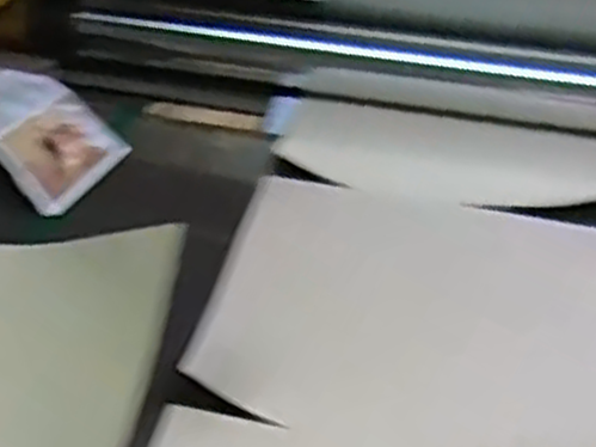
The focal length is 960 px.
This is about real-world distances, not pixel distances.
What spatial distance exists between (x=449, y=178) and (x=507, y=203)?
0.079 m

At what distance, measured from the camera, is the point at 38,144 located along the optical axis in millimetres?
1187

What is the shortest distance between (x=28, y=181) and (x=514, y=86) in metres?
0.707

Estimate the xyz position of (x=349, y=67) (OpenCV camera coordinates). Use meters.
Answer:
(0.074, -0.230, 1.439)

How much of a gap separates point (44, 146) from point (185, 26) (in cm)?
39.4

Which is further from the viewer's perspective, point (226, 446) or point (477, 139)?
point (477, 139)

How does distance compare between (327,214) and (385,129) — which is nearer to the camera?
(327,214)

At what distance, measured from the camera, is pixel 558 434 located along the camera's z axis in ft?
2.839

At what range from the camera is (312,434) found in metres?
0.838

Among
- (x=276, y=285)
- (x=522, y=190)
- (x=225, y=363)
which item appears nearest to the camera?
(x=225, y=363)

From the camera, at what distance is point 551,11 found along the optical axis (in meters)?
1.346

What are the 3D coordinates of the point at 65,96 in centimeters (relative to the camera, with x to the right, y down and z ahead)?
(-31.3, -17.2, 127.0)

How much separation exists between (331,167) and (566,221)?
11.82 inches

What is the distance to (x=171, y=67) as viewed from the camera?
1.466m

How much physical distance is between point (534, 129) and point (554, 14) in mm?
172

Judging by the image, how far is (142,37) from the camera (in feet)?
4.845

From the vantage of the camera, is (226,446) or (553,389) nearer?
(226,446)

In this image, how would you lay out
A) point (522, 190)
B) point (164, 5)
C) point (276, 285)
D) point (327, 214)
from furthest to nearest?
point (164, 5) → point (522, 190) → point (327, 214) → point (276, 285)

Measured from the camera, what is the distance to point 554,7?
1.342m

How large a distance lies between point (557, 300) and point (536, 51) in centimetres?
47.1

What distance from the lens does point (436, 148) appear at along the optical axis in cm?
135.8

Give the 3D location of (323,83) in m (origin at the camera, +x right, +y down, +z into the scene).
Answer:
(0.035, -0.207, 1.432)

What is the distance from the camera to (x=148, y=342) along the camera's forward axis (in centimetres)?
49.2
